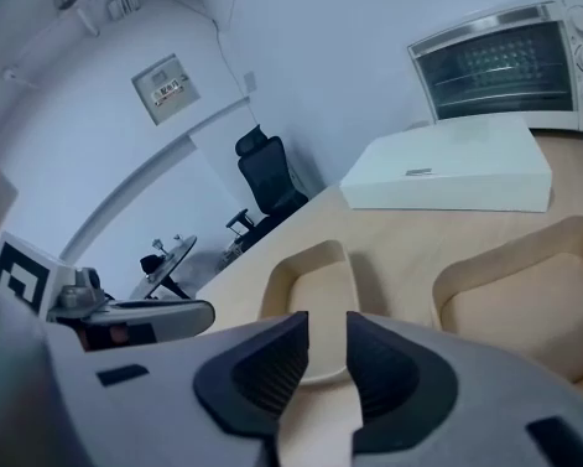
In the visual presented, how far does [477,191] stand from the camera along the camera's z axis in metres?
0.154

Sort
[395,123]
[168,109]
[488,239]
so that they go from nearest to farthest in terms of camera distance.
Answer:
1. [488,239]
2. [395,123]
3. [168,109]

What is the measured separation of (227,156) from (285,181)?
70.7cm

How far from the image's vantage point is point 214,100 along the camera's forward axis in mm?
1489

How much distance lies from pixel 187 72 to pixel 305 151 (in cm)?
138.3

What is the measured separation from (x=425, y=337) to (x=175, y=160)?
6.625 ft

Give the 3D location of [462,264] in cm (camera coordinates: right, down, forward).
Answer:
(13.2, 2.7, 10.9)

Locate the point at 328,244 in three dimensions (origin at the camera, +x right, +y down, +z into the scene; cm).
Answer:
(5.0, 1.6, 25.1)

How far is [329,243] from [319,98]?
1.113 m

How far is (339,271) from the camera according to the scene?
252 millimetres

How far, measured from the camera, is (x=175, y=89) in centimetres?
134.3

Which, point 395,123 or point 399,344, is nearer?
point 399,344

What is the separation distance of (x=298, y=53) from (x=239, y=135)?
1.007 meters

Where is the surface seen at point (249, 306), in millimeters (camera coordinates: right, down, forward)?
(-73, 123, 310)

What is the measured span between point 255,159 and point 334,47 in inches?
40.07

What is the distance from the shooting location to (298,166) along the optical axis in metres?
1.888

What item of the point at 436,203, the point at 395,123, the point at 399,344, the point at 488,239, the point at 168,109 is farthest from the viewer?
the point at 168,109

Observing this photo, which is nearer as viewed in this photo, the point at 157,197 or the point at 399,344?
the point at 399,344

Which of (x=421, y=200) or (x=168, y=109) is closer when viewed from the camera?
(x=421, y=200)

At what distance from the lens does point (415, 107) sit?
54.3cm

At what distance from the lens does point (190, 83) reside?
1365mm

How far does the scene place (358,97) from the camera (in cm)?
74.4

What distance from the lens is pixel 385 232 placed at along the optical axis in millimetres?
255
